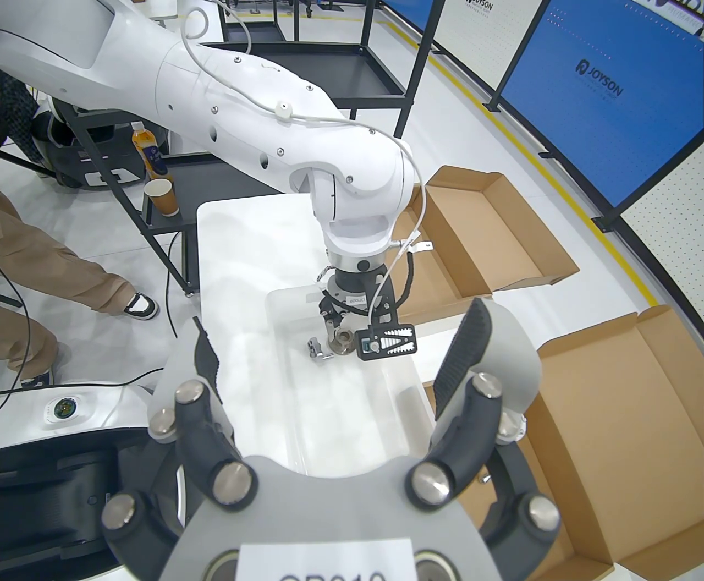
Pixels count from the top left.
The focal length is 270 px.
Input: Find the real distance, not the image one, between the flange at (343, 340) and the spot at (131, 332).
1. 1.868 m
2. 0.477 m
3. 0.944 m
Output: 3
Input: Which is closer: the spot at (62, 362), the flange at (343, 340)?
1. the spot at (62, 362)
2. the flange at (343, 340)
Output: 2
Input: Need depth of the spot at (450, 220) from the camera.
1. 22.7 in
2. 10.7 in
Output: 1
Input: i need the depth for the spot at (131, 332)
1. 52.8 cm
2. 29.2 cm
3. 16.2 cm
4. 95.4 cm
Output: 4
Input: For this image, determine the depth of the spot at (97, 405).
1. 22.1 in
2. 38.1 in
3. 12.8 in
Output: 1
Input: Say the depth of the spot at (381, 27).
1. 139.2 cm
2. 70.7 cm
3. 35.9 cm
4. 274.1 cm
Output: 4
